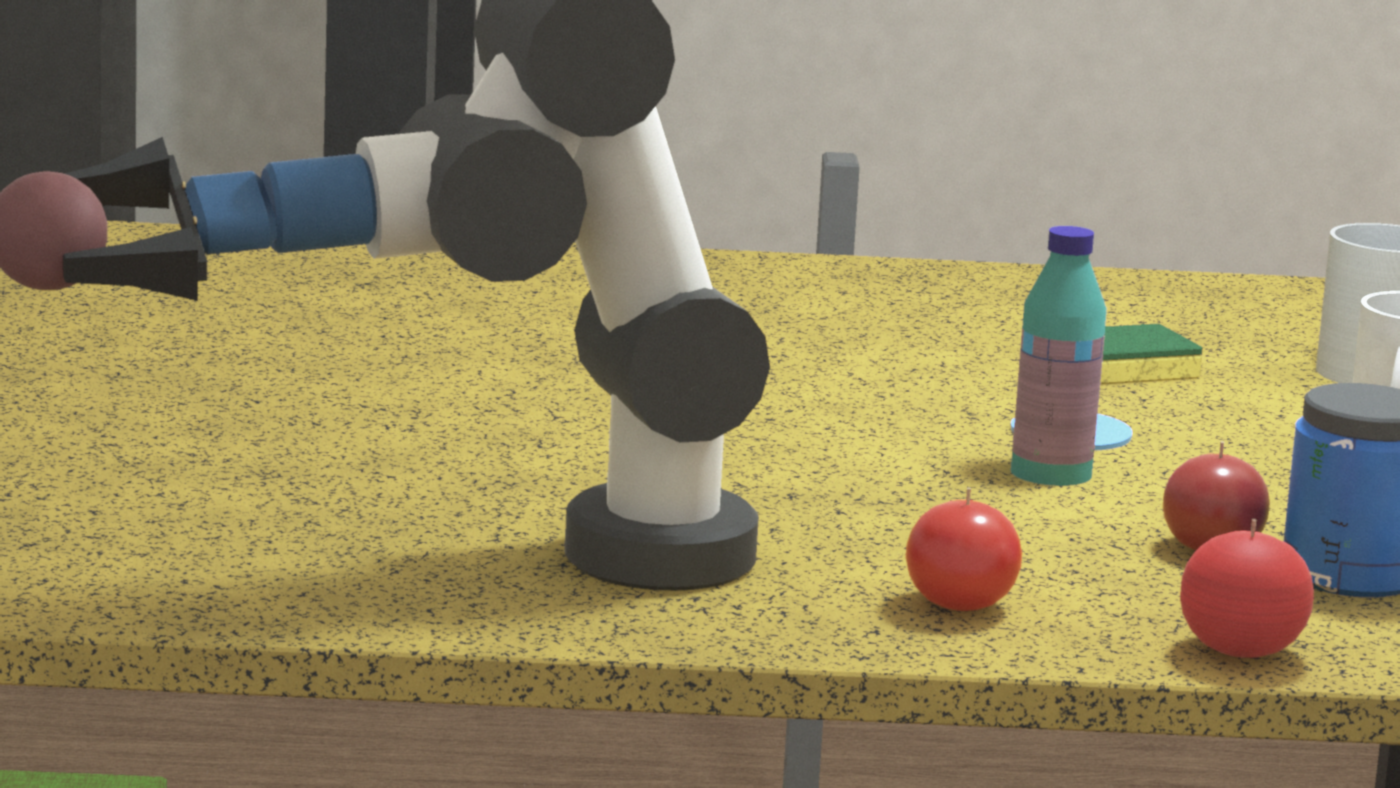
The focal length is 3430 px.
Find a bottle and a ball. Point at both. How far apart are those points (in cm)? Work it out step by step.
Bottle: at (1060, 366), depth ≈ 228.6 cm
Ball: at (47, 227), depth ≈ 189.1 cm
Offset in the image plane ≈ 60.4 cm
Depth offset = 228.6 − 189.1 = 39.5 cm
Total distance = √(offset in the image plane² + depth offset²) = √(60.4² + 39.5²) = 72.2 cm
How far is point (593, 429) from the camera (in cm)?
237.9
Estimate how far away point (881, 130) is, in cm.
524.2
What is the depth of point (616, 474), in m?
2.09
